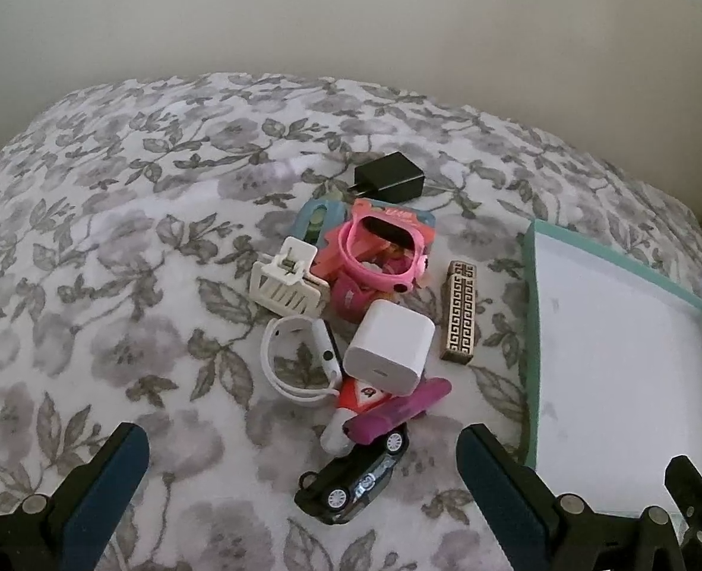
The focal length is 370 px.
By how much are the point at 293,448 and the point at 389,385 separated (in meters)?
0.069

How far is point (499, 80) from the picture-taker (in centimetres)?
47.4

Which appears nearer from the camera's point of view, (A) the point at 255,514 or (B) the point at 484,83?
(A) the point at 255,514

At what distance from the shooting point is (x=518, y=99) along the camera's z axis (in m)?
0.487

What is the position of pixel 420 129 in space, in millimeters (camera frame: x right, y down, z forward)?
(91, -195, 425)

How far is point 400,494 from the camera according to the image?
19.1 cm

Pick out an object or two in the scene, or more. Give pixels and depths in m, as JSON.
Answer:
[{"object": "white watch", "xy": [299, 356], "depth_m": 0.239}, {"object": "pink watch", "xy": [379, 252], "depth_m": 0.264}, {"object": "black plug", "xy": [387, 176], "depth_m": 0.318}, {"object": "black toy car", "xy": [351, 478], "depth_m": 0.169}, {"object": "white charger cube", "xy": [387, 344], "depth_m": 0.197}, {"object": "patterned brass bar", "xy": [458, 315], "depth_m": 0.252}]

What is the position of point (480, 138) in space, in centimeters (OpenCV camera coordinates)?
(17.0, -19.0, 42.7)

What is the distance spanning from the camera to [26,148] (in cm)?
41.2

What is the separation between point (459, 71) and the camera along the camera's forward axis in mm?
481

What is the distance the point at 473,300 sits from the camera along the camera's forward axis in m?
0.260

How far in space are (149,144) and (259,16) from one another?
294mm

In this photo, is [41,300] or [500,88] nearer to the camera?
[41,300]

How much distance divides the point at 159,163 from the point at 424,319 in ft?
1.109

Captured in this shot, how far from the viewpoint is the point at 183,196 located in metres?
0.310

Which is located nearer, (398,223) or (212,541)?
(212,541)

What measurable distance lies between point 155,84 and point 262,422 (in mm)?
605

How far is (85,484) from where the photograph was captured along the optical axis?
0.059m
